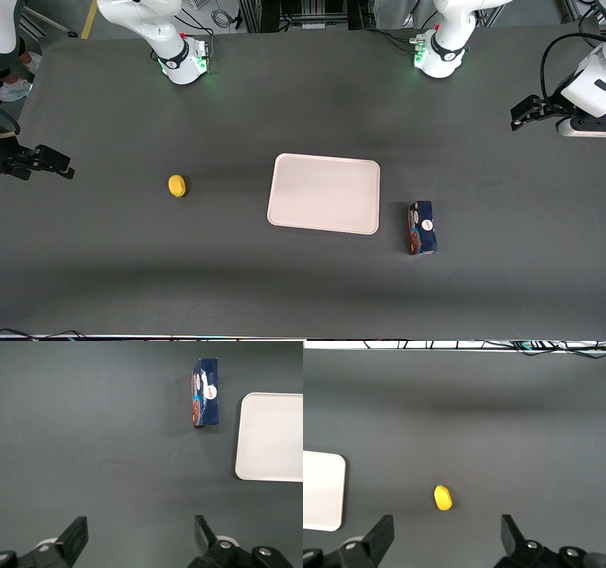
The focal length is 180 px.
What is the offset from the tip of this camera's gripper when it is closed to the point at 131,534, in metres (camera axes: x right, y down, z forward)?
(-0.061, 0.204, 0.444)

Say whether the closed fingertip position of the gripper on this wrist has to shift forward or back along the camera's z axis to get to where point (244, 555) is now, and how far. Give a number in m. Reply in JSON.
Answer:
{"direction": "back", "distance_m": 0.064}

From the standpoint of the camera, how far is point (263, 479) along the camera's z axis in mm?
570

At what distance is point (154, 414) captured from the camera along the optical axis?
0.56 metres

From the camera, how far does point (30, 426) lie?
0.56 meters

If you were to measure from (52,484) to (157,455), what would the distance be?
34.6 cm

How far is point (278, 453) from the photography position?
1.839 ft

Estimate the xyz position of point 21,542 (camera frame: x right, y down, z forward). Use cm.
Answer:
(-43.9, 28.7, 61.4)

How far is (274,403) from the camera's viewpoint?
0.54 metres

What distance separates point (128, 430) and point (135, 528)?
32.0 centimetres

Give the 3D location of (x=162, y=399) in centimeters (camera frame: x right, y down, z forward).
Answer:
(2.8, -17.3, 55.1)

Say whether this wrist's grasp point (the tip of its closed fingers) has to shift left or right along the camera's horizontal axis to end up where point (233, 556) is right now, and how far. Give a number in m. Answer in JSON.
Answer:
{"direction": "right", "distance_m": 0.054}

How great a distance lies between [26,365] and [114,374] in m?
0.26

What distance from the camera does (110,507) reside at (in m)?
0.59

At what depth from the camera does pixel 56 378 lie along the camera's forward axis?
21.05 inches

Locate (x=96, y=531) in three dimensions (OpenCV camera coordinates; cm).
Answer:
(-18.8, 24.8, 60.8)

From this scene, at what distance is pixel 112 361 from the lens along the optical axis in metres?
0.53

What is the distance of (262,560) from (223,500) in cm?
53.2

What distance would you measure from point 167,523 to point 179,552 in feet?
0.38

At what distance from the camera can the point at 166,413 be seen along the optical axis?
21.82 inches

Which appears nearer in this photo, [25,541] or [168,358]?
[168,358]

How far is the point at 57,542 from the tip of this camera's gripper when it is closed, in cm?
6.8

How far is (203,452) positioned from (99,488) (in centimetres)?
34.8
